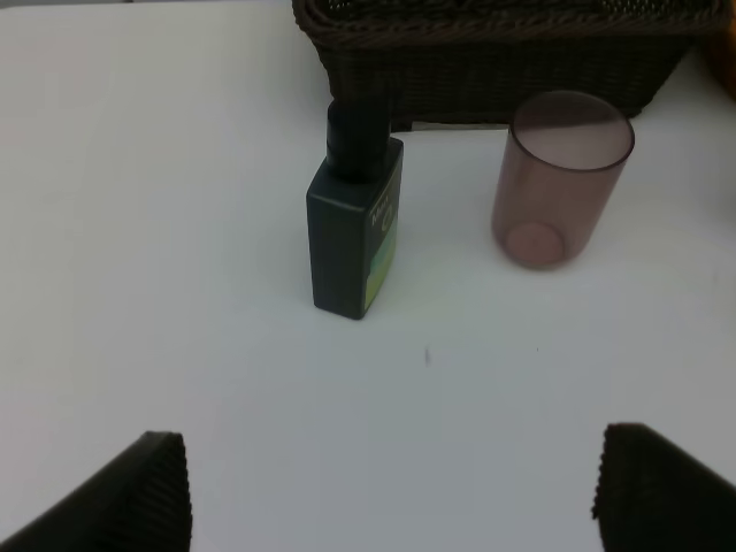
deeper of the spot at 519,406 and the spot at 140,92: spot at 140,92
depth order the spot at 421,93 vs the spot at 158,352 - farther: spot at 421,93
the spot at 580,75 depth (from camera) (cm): 49
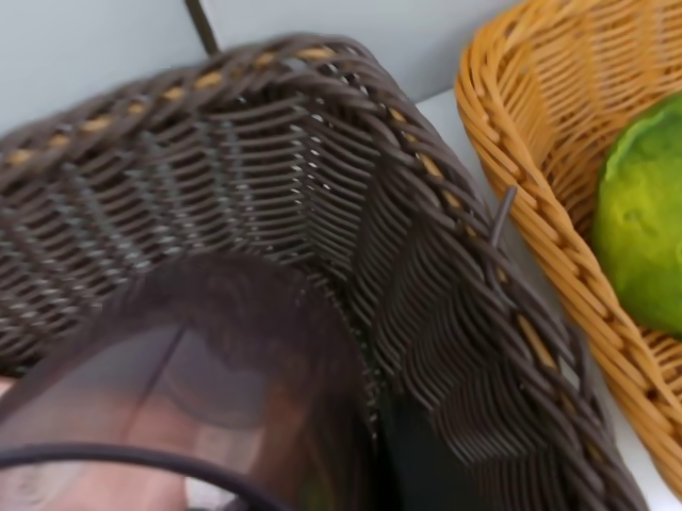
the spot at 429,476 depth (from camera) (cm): 9
